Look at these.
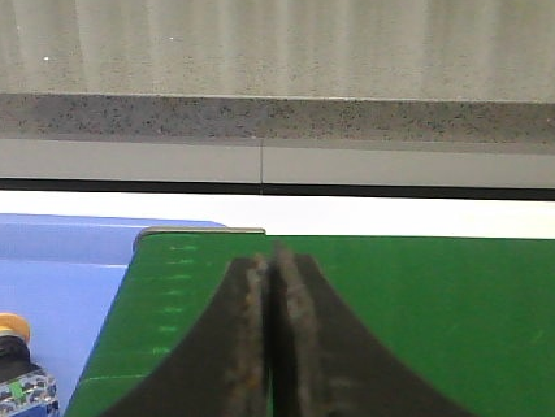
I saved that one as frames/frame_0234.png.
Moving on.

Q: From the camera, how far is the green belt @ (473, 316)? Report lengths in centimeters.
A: 32.4
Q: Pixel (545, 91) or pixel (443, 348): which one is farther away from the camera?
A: pixel (545, 91)
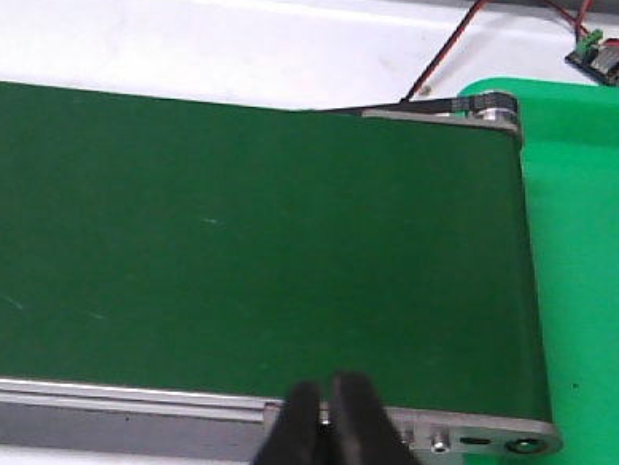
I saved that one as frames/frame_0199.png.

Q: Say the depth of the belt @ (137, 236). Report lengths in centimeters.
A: 32.7
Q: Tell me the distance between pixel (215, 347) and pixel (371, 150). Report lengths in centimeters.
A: 12.2
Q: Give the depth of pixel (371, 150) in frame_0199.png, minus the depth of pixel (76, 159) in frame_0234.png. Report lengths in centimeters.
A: -22.1
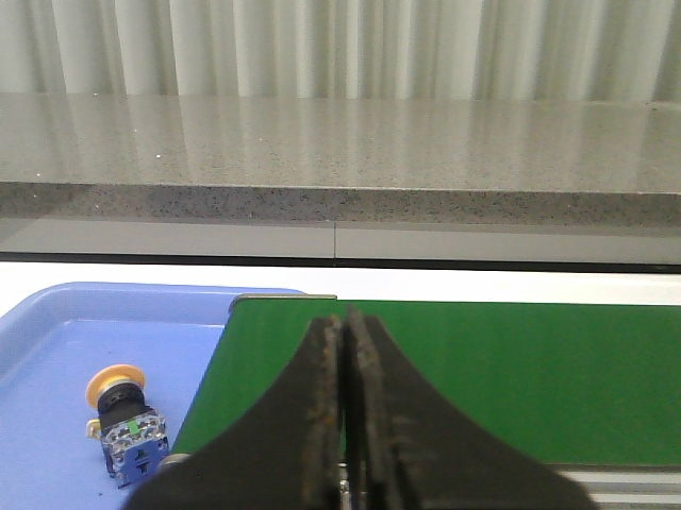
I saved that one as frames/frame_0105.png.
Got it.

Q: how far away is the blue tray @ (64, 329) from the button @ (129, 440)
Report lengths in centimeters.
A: 19.8
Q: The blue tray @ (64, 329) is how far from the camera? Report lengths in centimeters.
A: 46.7
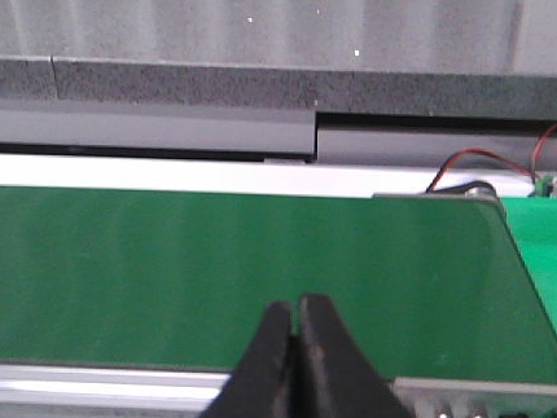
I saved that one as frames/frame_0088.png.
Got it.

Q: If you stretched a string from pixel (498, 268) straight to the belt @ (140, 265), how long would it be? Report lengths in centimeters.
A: 18.1
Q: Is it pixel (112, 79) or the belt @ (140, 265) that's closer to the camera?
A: belt @ (140, 265)
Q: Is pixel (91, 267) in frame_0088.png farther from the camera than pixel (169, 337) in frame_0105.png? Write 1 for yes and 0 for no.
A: 0
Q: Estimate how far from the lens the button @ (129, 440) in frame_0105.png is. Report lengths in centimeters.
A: 31.4
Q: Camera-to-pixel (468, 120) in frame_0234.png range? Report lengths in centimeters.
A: 54.8
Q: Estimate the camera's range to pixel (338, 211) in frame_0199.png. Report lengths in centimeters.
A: 34.2
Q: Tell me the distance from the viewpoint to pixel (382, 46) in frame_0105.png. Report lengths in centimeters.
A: 105.8
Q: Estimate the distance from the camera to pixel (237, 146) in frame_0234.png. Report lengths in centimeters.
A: 57.1
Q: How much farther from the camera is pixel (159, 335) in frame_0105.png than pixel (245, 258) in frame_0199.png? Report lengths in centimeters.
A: 13.6
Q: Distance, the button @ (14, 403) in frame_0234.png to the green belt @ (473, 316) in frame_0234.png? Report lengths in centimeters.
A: 23.0
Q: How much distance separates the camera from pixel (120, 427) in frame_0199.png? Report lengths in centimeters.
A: 33.0
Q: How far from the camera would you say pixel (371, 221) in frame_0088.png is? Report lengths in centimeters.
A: 36.3
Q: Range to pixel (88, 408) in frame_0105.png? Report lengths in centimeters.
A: 37.7
